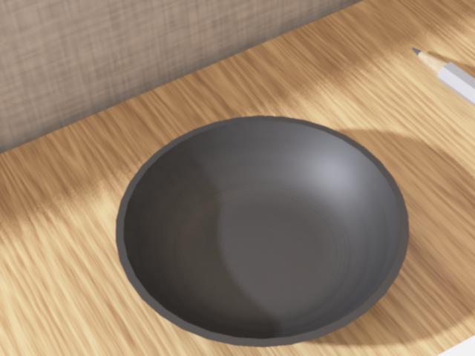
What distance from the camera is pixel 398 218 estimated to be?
29.6 centimetres

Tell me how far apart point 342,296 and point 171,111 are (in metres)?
0.128

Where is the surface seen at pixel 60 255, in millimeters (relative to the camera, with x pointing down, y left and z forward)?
(31, 70, 321)

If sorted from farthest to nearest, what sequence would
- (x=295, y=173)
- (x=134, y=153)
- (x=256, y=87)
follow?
(x=256, y=87), (x=134, y=153), (x=295, y=173)

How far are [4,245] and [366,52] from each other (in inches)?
7.58

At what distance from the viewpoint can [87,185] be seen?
1.132ft

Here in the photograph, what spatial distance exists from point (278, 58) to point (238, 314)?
0.148 meters

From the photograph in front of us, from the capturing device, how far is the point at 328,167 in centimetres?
32.7

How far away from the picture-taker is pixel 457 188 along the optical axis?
336mm

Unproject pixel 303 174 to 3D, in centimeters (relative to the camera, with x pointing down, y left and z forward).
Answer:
(-0.1, -2.7, 33.1)

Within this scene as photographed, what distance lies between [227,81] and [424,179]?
0.105 metres

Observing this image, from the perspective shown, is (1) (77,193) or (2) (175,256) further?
(1) (77,193)

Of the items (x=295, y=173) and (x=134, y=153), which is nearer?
(x=295, y=173)

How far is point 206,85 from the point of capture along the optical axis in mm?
384

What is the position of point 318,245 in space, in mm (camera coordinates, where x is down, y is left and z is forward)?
(26, -31, 315)

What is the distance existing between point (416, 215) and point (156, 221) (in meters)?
0.104

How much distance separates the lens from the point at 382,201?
308 millimetres

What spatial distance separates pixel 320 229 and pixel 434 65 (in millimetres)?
109

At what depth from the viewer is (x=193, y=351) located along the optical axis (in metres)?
0.290

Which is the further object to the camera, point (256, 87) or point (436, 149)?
point (256, 87)

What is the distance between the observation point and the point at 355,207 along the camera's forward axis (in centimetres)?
31.7

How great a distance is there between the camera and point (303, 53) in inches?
15.62

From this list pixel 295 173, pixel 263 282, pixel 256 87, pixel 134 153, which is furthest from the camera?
pixel 256 87
